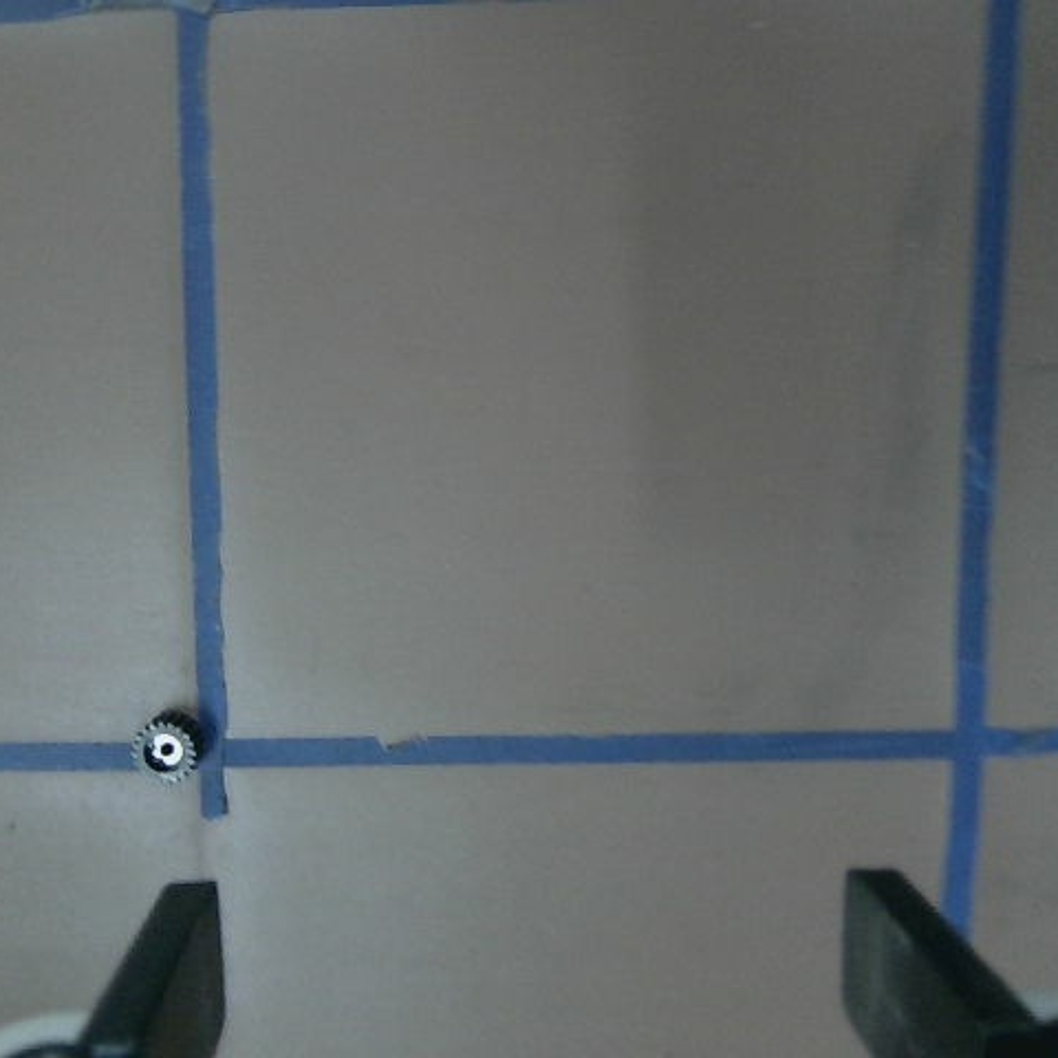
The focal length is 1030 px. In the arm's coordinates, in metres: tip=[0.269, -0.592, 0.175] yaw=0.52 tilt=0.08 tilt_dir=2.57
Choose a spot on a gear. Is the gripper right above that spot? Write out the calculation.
Gear: pixel (168, 748)
Where the gripper would land: (507, 682)
Error right in the image ≈ -0.112 m
Error up in the image ≈ -0.019 m
Image right, in the arm's axes = (cos(yaw), sin(yaw)) = (cos(0.52), sin(0.52)) = (0.868, 0.497)
Image up, in the arm's axes = (-sin(yaw), cos(yaw)) = (-0.497, 0.868)
Move = error right × image right + error up × image up = -0.112 × (0.868, 0.497) + (-0.019) × (-0.497, 0.868) = (-0.088, -0.072) m
Goal = tip + move = (0.269, -0.592) + (-0.088, -0.072) = (0.181, -0.664) m
Length of the move = √((-0.088)² + (-0.072)²) = 0.114 m
Lined up (within 0.02 m)? 0.114 ≥ 0.02, so no
